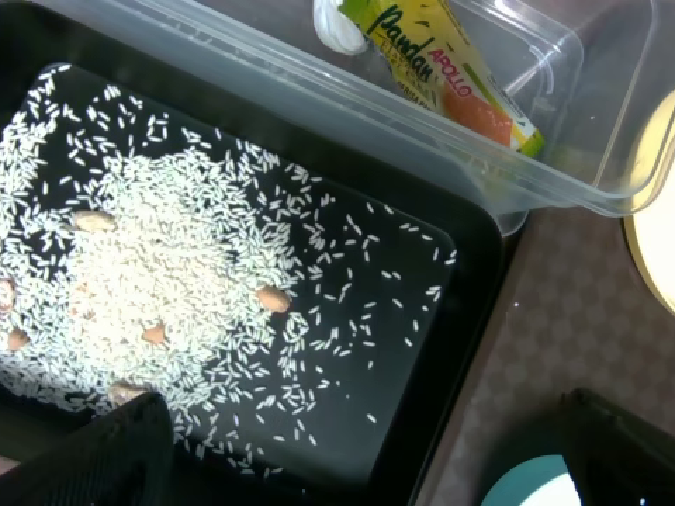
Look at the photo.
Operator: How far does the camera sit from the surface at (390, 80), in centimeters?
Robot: 26.0
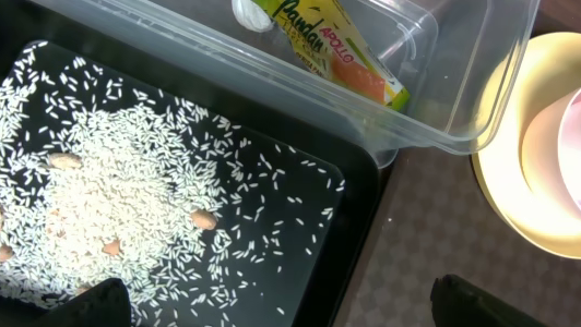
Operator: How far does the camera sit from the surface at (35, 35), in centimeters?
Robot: 23.5
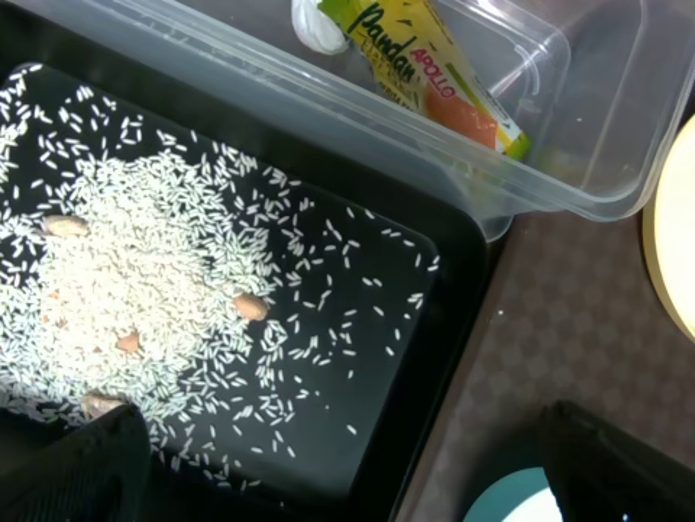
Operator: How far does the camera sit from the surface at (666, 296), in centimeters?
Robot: 28.1
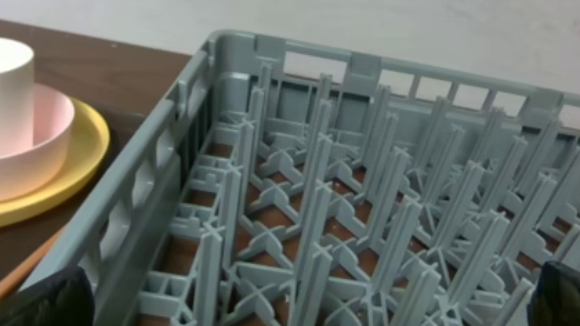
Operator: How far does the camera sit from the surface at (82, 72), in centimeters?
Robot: 51.7
